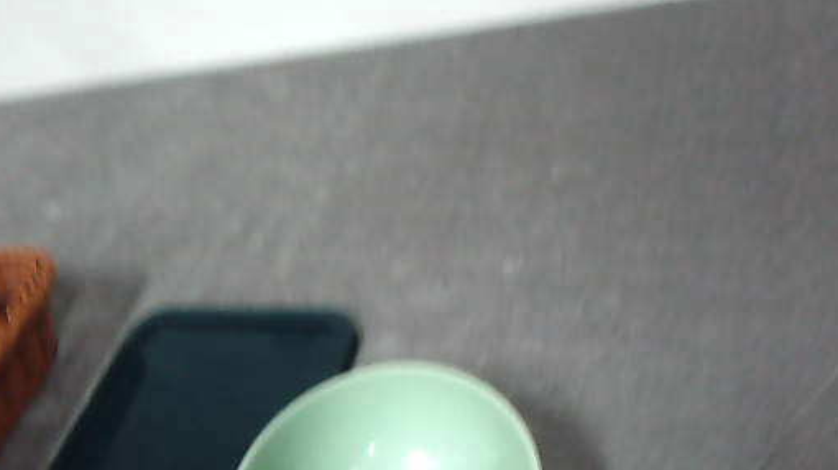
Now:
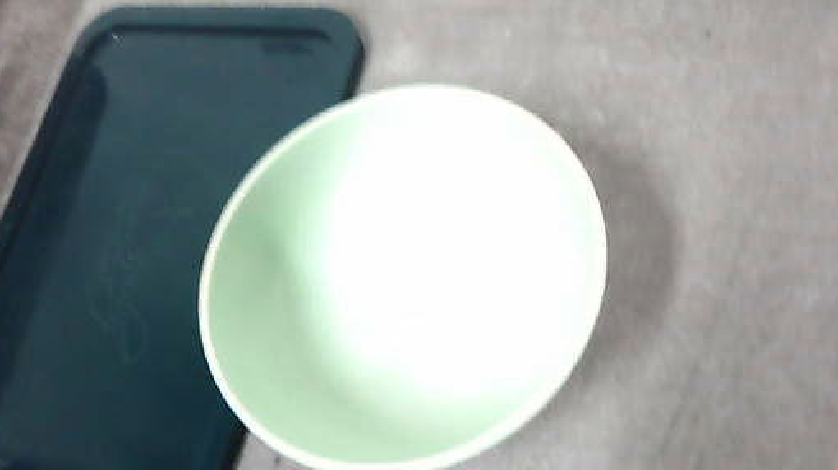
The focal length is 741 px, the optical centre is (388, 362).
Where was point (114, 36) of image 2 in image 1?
[161, 329]
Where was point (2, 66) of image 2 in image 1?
[63, 350]
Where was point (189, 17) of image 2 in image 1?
[223, 315]
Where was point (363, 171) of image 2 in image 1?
[357, 426]
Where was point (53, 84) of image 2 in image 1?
[106, 363]
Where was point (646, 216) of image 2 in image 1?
[580, 461]
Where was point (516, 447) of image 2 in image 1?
out of view
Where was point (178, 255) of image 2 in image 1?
out of view
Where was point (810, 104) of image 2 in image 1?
[695, 378]
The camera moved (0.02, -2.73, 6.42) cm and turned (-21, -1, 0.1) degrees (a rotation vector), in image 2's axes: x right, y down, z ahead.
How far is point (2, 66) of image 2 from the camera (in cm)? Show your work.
Same point in image 1: (63, 350)
Lens distortion: small
Without the rotation = (63, 350) rotated by (21, 1, -0.1) degrees = (54, 66)
Disparity in x = 54 - 2 = 52 px
Pixels from centre = 54 - 388 = -334 px
Depth = (focal length × move right - pixels from centre × move ahead) / disparity = (741 × 0.02 - (-334) × 6.42) / 52 = (14.82 - (-2144.28)) / 52 = 2159.1 / 52 = 41.5 cm
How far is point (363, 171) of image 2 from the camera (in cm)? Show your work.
Same point in image 1: (357, 426)
Lens distortion: small
Without the rotation = (357, 426) rotated by (21, 1, -0.1) degrees = (369, 149)
Disparity in y = 149 - 171 = -22 px
Pixels from centre = 149 - 362 = -213 px
Depth = (focal length × move down - pixels from centre × move ahead) / disparity = (741 × (-2.73) - (-213) × 6.42) / (-22) = (-2022.93 - (-1367.46)) / (-22) = -655.47 / (-22) = 29.8 cm
